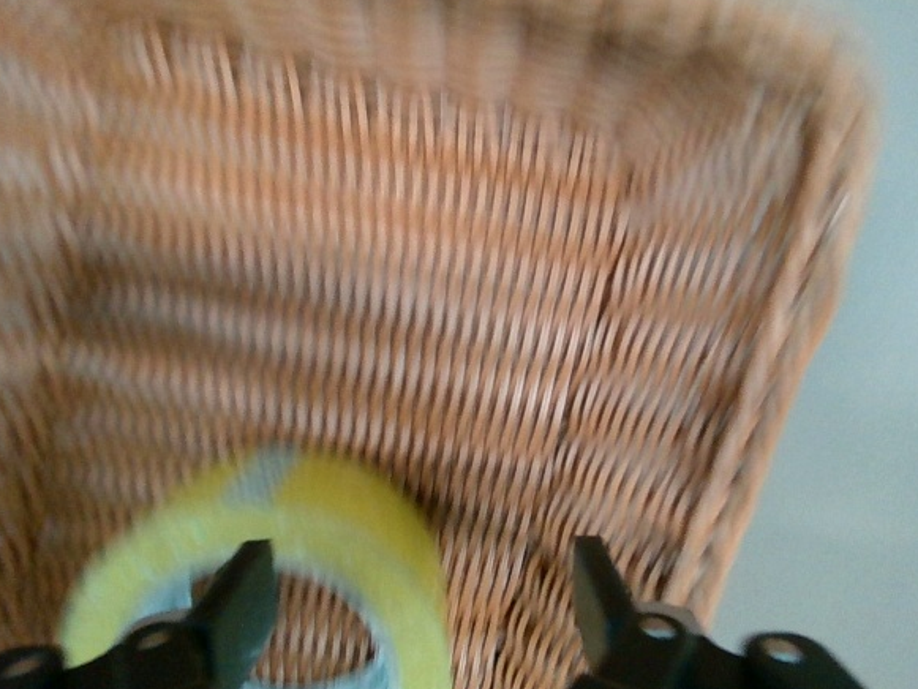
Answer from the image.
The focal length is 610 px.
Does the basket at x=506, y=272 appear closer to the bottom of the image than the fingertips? No.
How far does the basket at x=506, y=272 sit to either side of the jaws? It's 2.5 centimetres to the right.
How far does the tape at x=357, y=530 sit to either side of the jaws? It's 1.8 centimetres to the left.
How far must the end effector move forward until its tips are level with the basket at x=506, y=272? About 4.2 centimetres along the axis.
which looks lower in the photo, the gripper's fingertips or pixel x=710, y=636 Pixel x=710, y=636 is lower in the photo.
